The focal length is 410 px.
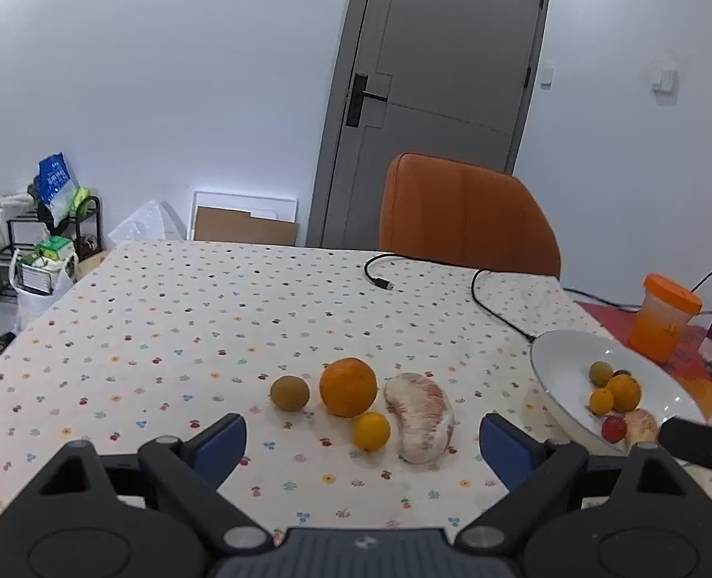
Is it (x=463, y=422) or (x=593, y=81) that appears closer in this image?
(x=463, y=422)

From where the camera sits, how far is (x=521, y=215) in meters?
0.824

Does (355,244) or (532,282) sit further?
(355,244)

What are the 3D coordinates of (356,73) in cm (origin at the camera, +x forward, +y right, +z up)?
(153.8, -0.3, 90.9)

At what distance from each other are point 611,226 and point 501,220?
0.614 metres

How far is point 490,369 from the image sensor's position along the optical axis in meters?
0.368

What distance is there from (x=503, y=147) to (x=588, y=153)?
0.536 metres

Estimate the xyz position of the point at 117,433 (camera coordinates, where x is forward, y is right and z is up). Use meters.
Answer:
(0.220, -0.157, -0.091)

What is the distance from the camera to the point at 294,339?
1.192ft

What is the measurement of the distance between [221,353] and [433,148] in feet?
5.283

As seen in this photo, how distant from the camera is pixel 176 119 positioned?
4.986 ft

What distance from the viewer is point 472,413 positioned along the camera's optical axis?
0.302m

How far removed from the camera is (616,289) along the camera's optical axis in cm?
109.1

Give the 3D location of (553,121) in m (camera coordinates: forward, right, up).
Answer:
(1.459, 0.820, 0.721)

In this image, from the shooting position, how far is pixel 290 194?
1731 mm

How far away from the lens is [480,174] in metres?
0.817

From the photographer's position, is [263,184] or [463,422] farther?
[263,184]

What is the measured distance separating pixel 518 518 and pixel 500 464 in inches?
2.38

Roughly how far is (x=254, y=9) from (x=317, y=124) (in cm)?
60.0

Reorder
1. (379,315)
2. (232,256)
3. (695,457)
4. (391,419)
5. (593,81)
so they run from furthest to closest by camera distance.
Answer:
1. (593,81)
2. (232,256)
3. (379,315)
4. (391,419)
5. (695,457)

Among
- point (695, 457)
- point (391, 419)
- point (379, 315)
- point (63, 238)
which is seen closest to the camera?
point (695, 457)

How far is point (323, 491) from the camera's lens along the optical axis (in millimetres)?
217

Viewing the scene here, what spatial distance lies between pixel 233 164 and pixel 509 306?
1.454 m
